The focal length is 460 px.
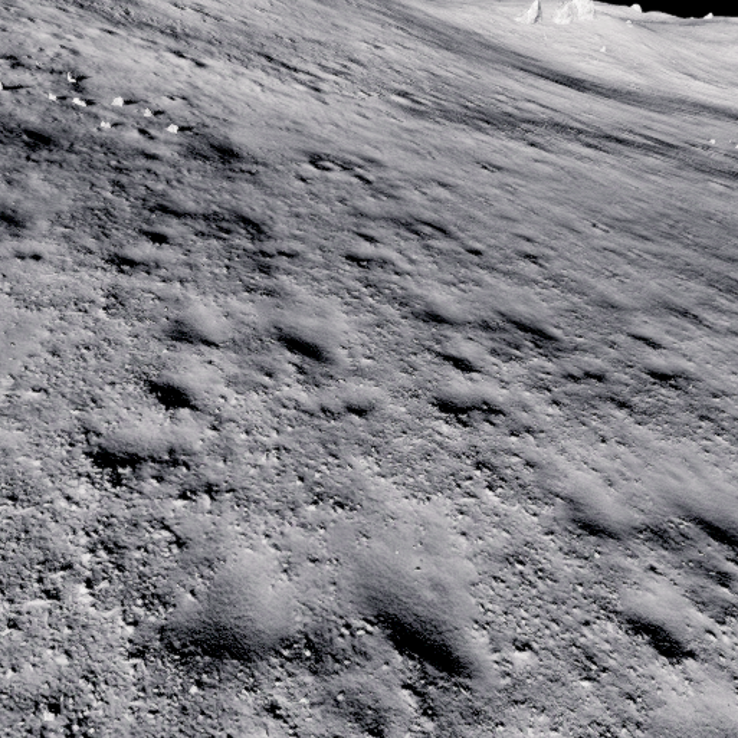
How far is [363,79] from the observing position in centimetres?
2242

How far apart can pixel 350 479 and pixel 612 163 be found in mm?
19486

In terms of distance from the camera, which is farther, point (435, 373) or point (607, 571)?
point (435, 373)

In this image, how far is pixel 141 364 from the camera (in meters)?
5.95

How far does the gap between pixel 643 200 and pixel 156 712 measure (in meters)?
18.3

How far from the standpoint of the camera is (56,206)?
8640mm

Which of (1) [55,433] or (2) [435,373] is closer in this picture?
(1) [55,433]

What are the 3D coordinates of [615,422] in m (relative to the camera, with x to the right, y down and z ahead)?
(3.60, 0.79, 6.68)

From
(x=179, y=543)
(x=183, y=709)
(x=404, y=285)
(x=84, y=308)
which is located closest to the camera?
(x=183, y=709)

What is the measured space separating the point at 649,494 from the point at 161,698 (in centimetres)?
568

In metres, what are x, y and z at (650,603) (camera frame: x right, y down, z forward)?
(2.88, 2.40, 4.58)

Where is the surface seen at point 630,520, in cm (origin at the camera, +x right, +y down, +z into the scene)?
(310, 179, 535)

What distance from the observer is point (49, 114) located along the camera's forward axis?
1217 centimetres

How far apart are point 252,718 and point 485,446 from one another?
12.6ft

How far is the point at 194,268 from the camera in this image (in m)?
7.88

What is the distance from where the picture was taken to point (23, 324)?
20.1 feet

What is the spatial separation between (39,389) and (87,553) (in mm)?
2332

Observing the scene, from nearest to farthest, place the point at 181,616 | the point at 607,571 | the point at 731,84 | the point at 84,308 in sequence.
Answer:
the point at 181,616
the point at 607,571
the point at 84,308
the point at 731,84

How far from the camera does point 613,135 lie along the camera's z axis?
920 inches

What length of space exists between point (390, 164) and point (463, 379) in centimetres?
949

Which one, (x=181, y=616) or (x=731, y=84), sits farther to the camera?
(x=731, y=84)

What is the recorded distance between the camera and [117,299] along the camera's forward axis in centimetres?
686

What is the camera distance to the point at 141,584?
12.8 feet
